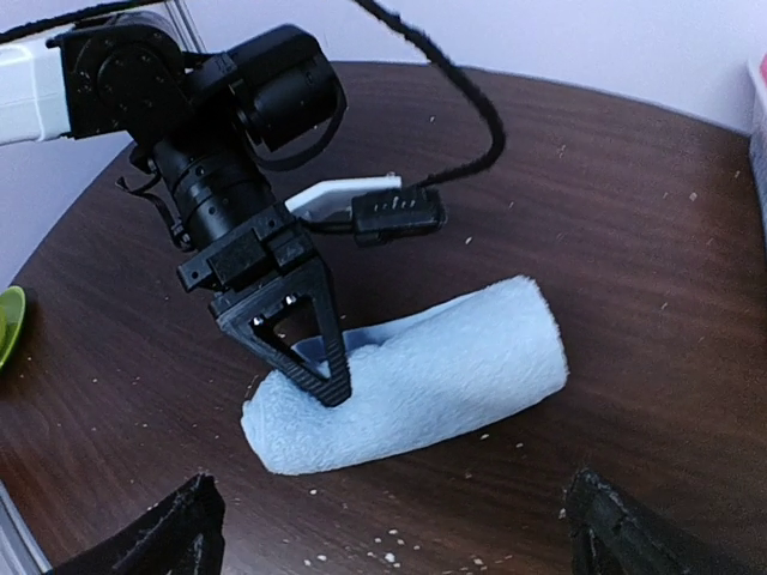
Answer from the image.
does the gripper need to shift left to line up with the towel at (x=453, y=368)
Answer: Nope
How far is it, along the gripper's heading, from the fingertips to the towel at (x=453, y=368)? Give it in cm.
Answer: 10.3
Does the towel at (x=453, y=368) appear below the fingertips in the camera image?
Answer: Nope
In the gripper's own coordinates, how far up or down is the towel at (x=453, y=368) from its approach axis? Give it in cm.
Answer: 3.1 down
